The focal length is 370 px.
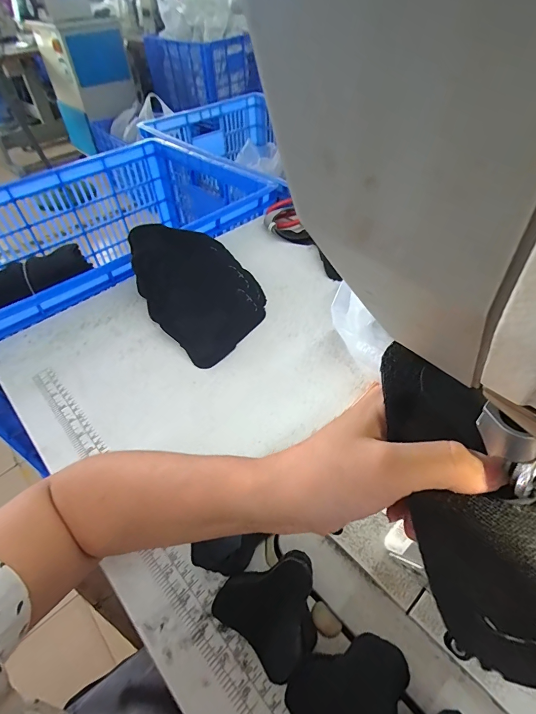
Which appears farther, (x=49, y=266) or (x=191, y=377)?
(x=49, y=266)

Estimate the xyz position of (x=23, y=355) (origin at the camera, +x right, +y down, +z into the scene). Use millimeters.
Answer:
(-335, -2, 514)

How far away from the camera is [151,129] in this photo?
125.4cm

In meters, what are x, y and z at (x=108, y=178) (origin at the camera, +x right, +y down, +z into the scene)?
(-0.452, -0.508, 1.064)

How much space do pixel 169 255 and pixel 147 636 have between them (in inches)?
18.70

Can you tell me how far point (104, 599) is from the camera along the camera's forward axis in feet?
2.798

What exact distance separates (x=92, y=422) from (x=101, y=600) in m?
0.658

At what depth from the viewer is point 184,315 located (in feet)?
1.730

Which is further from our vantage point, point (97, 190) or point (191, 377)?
point (97, 190)

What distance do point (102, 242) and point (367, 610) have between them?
119.8 centimetres

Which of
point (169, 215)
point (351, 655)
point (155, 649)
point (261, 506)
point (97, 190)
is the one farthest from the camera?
point (169, 215)

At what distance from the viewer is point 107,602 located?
0.856 m

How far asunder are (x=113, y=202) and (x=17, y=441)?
811 mm

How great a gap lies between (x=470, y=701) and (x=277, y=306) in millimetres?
453

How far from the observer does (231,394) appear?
1.490ft

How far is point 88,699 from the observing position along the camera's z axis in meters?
0.400

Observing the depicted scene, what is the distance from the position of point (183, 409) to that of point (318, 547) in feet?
0.697

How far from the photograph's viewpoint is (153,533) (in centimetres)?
25.2

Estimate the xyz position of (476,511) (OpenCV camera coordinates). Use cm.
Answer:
(8.9, 6.5, 15.9)

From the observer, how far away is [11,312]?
1.771ft

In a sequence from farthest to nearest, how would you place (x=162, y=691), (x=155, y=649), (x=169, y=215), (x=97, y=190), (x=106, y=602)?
1. (x=169, y=215)
2. (x=97, y=190)
3. (x=106, y=602)
4. (x=162, y=691)
5. (x=155, y=649)

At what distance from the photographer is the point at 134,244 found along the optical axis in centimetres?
60.0

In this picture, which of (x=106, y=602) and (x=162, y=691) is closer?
(x=162, y=691)
